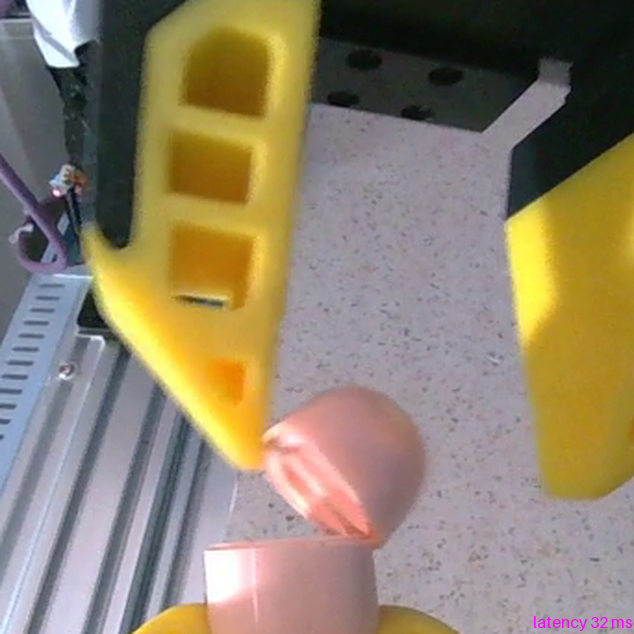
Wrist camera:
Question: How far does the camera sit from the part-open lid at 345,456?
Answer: 9.0cm

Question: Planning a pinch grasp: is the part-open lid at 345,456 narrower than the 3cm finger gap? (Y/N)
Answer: Y

